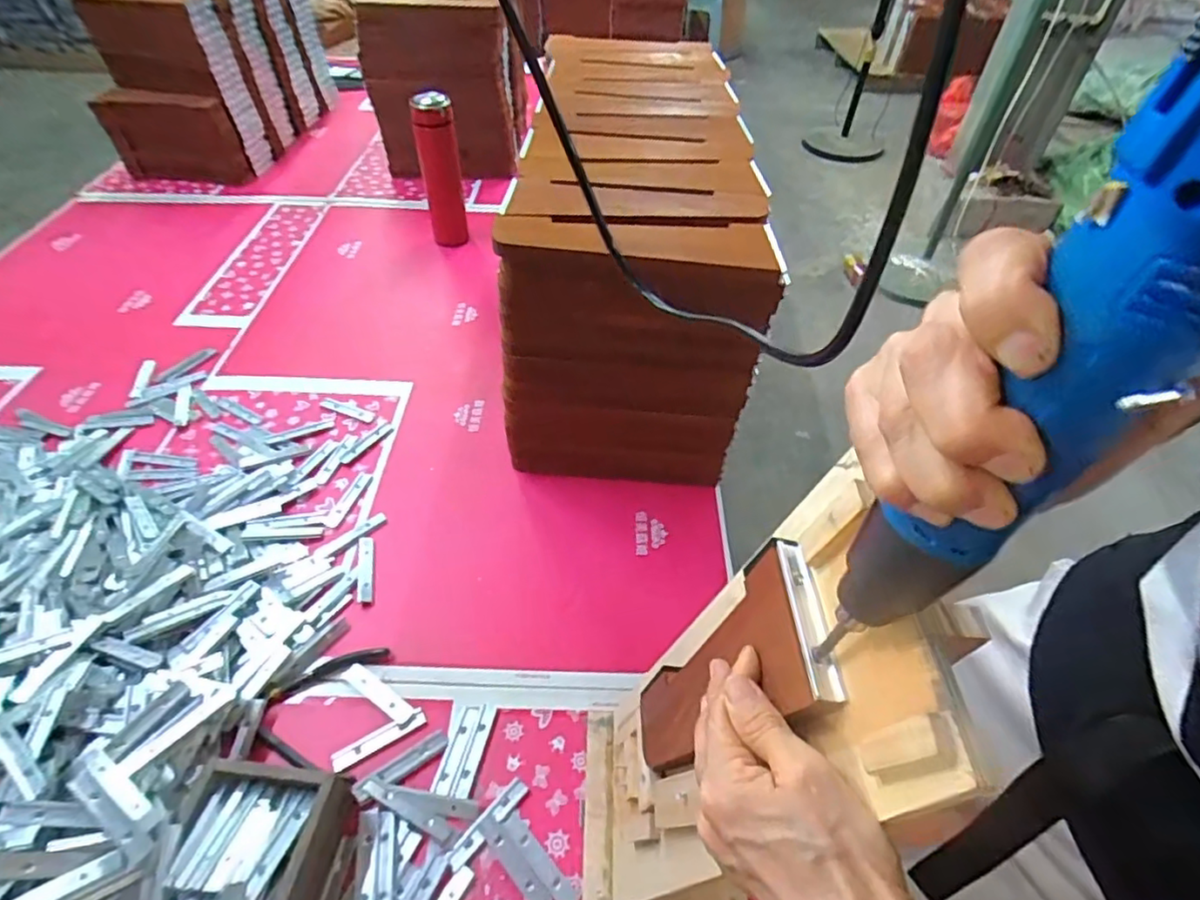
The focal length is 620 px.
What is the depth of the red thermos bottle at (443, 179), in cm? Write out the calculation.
Edges: (428, 91), (452, 248)
Real size: about 26.5 cm
Size in pixels = sqrt((452 - 428)^2 + (248 - 91)^2) = 159 px
Distance from the camera = focal length * real size / size in pixels = 620 * 26.5 / 159 = 103.3 cm
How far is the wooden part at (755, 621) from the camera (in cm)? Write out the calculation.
Edges: (640, 697), (826, 624)
Real size: about 11.2 cm
Size in pixels = sqrt((826 - 640)^2 + (697 - 624)^2) = 200 px
Distance from the camera = focal length * real size / size in pixels = 620 * 11.2 / 200 = 34.7 cm
